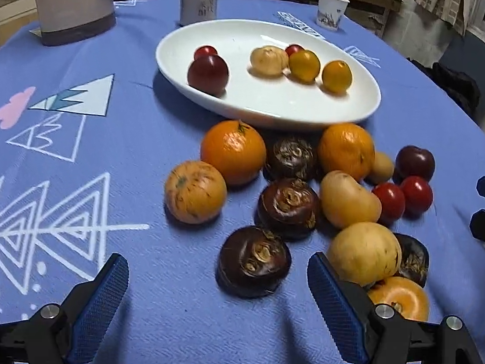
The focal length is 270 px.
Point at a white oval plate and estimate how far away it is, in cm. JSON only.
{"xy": [358, 105], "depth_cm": 26.0}
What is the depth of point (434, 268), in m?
0.15
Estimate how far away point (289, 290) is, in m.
0.15
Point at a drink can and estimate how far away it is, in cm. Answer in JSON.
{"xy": [199, 2], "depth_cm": 37.0}
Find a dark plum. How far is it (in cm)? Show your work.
Position in the image: (208, 74)
Edges: (189, 66), (228, 80)
Size in the image = √((228 − 189)² + (80 − 66)²) = 41 px
Physical size ≈ 3.8 cm
Depth = focal length × physical size ÷ size in the image = 270 × 3.8 ÷ 41 = 25.0 cm
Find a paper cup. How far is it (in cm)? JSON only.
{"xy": [333, 9], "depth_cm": 46.4}
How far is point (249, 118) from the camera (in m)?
0.20
